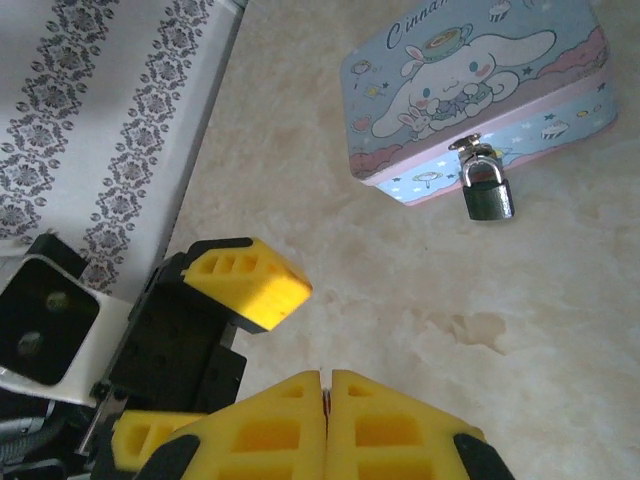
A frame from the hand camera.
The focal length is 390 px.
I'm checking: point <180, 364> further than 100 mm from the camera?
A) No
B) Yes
B
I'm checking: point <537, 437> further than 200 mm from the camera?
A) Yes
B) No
A
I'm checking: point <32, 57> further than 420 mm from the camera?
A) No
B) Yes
B
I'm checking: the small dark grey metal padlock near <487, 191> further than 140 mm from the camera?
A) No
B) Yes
B
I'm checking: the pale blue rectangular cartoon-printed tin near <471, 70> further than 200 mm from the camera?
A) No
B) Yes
B
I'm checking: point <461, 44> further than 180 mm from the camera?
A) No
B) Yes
B
